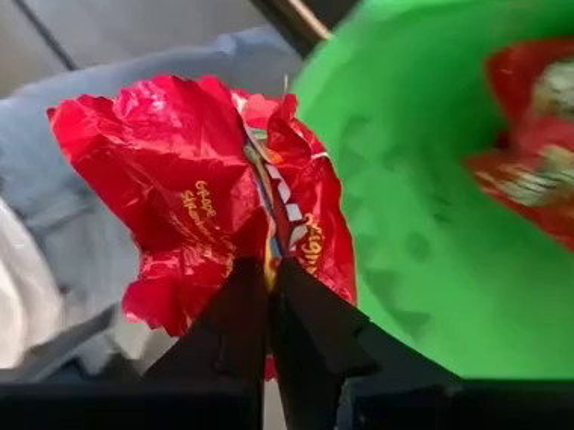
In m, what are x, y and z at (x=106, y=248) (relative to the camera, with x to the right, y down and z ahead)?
(-0.239, 0.044, 0.624)

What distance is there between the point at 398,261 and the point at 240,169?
0.146 metres

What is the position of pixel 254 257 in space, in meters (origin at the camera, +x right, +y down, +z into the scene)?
(-0.007, 0.009, 0.105)

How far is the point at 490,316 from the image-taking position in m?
0.229

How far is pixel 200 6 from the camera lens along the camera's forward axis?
1.373 metres

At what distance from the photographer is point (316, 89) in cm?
16.6

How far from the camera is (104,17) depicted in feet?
5.453

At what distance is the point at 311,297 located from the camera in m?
0.084

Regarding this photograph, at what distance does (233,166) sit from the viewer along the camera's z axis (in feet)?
0.345

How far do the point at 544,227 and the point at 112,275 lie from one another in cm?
52.6

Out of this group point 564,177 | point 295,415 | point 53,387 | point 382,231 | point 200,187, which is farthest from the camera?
point 382,231

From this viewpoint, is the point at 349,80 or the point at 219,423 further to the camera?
the point at 349,80

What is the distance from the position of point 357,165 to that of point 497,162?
0.059m

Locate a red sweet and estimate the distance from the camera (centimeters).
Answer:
[186,196], 10.8 centimeters

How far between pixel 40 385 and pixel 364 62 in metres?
0.152

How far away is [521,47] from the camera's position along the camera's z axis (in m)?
0.185

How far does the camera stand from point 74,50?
1.874 metres

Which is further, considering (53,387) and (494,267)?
(494,267)
